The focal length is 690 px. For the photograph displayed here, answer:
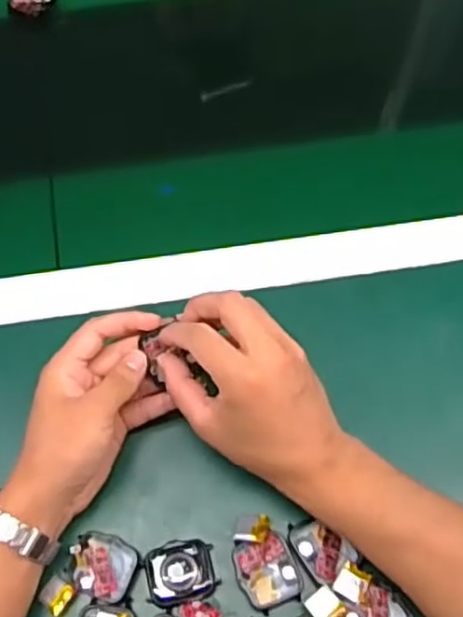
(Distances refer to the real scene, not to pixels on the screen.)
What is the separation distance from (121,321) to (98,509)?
0.426 ft

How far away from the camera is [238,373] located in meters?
0.40

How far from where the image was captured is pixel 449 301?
0.54m

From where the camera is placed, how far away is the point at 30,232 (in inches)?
22.75

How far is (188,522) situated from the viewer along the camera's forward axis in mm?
468

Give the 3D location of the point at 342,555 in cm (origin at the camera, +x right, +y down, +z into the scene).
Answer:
(7.1, 16.0, 44.8)

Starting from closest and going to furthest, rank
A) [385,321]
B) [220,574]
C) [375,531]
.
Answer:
1. [375,531]
2. [220,574]
3. [385,321]

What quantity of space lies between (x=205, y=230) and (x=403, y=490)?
12.57 inches

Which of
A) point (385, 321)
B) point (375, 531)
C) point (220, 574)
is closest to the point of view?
point (375, 531)

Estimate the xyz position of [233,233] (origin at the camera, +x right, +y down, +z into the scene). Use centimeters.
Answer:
(0.1, -7.0, 65.6)

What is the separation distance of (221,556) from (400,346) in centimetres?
20.1

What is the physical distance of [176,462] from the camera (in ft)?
1.60

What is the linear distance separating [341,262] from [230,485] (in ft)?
0.68

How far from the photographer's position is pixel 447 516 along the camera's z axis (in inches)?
16.11

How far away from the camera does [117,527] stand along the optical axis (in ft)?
1.51

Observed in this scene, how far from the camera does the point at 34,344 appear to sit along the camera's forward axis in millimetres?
534

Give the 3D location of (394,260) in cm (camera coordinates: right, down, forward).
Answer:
(13.0, -3.8, 56.3)

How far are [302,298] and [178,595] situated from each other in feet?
0.76

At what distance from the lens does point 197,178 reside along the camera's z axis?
635mm

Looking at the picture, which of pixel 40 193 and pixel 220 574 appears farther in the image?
pixel 40 193

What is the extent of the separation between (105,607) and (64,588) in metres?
0.03

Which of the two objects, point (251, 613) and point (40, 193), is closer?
point (251, 613)

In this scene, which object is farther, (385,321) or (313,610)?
(385,321)
